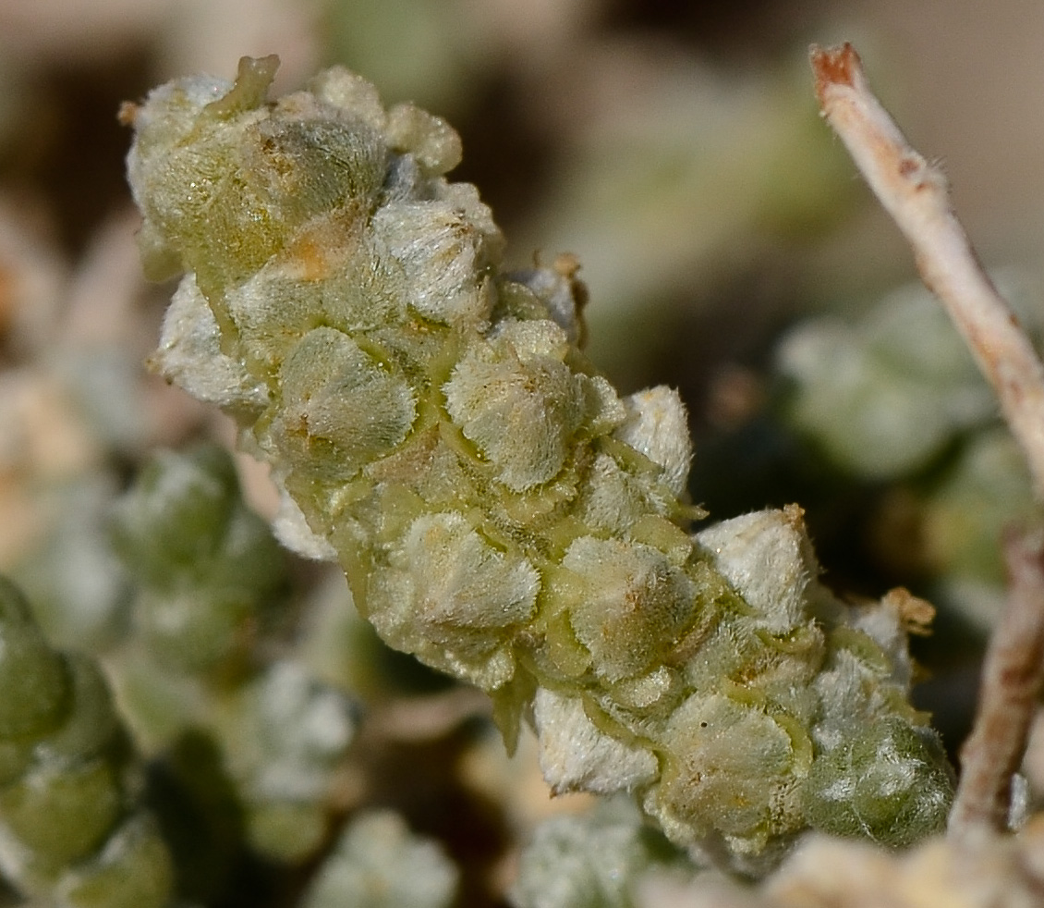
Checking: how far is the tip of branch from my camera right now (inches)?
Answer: approximately 1.5 inches
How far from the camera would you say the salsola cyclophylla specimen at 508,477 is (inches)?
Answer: approximately 1.4 inches
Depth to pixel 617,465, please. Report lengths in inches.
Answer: approximately 1.5 inches
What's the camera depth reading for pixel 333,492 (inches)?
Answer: approximately 1.5 inches
